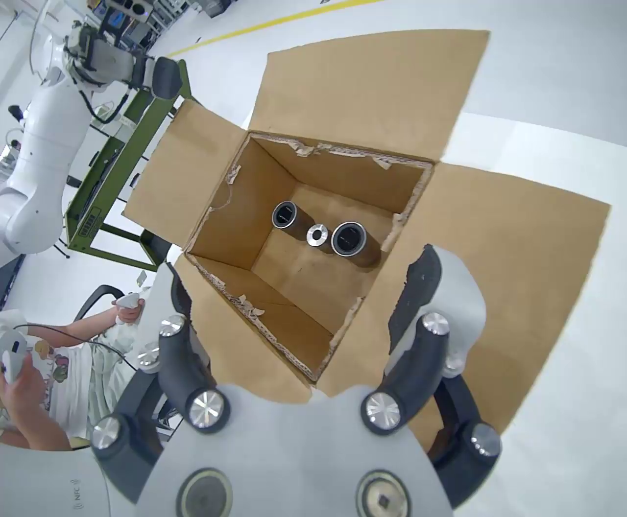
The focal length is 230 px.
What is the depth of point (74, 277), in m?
2.646
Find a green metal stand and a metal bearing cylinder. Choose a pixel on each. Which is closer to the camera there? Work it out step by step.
Green metal stand: pixel (108, 176), depth ≈ 68.9 cm
Metal bearing cylinder: pixel (351, 241), depth ≈ 33.2 cm
Depths: 33.2 < 68.9
Closer to the camera: metal bearing cylinder
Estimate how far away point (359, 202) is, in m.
0.406
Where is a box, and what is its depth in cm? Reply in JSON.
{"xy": [353, 121], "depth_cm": 25.3}
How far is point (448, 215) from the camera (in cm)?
18.4
